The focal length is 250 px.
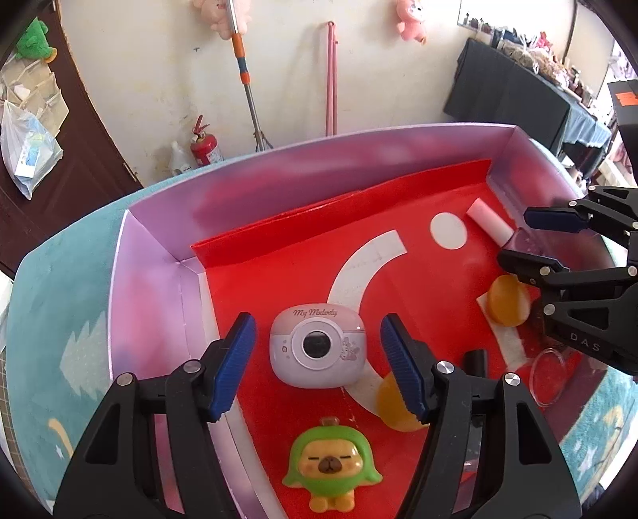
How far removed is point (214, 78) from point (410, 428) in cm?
114.3

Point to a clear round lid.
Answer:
(548, 375)

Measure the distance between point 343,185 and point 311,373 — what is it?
0.113 metres

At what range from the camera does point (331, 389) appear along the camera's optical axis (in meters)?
0.123

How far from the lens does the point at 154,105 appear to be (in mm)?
740

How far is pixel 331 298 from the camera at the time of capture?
149mm

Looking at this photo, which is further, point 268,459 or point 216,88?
point 216,88

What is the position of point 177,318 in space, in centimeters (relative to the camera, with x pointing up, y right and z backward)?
(-4.2, -9.3, -14.1)

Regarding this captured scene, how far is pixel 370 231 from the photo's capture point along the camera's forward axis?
169mm

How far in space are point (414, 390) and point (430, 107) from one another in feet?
5.003

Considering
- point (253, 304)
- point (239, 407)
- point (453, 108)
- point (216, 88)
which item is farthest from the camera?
point (453, 108)

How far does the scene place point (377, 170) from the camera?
153 mm

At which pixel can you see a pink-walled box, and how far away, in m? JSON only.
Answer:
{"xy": [159, 223], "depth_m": 0.129}

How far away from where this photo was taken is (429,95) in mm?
1055

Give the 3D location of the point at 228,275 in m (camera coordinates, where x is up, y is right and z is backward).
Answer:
(-0.014, -0.059, -0.157)

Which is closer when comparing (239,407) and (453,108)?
(239,407)

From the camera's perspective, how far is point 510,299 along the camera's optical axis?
0.124m

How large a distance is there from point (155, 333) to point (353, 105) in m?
1.256

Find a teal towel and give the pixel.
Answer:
[51, 303]

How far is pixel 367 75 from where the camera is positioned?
913 mm
